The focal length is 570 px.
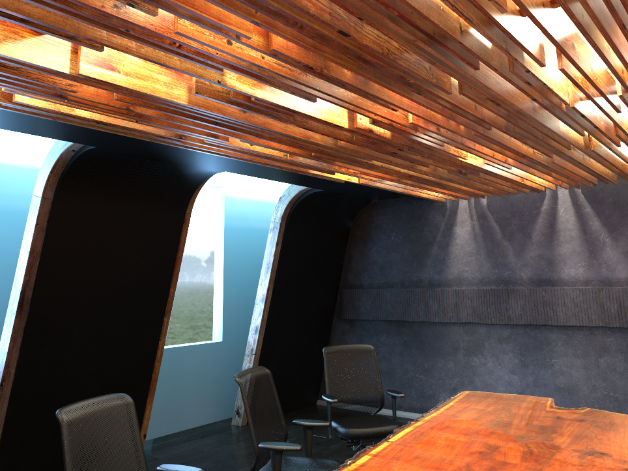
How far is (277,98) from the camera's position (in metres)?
3.40

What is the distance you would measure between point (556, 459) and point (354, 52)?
265 centimetres

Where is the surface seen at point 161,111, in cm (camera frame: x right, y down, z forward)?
(-95, -77, 350)

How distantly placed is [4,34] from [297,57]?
1390 millimetres

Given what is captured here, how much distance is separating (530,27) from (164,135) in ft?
8.49

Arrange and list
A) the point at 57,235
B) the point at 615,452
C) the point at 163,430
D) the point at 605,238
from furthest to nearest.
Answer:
1. the point at 163,430
2. the point at 605,238
3. the point at 57,235
4. the point at 615,452

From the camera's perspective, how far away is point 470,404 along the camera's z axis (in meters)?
5.09

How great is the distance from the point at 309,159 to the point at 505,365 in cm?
410

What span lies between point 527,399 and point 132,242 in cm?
407

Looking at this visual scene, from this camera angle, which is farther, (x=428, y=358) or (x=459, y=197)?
(x=428, y=358)

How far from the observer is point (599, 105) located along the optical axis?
355 cm

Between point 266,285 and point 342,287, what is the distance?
5.42ft

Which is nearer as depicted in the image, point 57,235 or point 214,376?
point 57,235

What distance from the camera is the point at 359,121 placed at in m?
3.99

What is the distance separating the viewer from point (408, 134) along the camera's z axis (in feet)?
14.0

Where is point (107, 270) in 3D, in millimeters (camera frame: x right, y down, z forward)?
(-2090, 347, 5880)

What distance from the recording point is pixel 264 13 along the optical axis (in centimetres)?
221

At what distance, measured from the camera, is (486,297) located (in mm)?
7697

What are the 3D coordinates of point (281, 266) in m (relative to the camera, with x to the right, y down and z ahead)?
(-0.45, 0.41, 7.96)

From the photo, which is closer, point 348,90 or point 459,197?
point 348,90

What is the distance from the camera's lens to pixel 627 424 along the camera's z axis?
171 inches

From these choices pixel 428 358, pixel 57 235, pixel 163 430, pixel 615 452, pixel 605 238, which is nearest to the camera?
pixel 615 452

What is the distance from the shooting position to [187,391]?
7.95 metres
